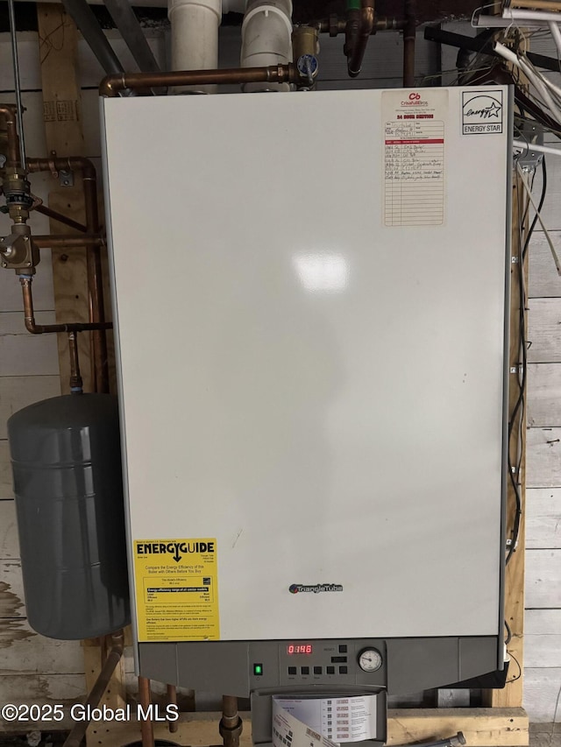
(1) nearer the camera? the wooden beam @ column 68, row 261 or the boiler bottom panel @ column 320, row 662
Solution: the boiler bottom panel
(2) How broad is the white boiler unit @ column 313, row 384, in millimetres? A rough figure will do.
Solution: 564mm
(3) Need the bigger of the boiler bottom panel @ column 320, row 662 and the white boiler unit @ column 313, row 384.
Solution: the white boiler unit
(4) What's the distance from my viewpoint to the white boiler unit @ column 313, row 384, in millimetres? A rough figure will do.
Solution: 891mm
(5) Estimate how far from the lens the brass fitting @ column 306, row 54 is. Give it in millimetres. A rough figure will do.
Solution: 899mm
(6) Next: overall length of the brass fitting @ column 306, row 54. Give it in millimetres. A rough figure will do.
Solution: 92mm
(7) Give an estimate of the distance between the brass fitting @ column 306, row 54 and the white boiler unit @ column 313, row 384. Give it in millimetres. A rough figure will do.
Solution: 486mm
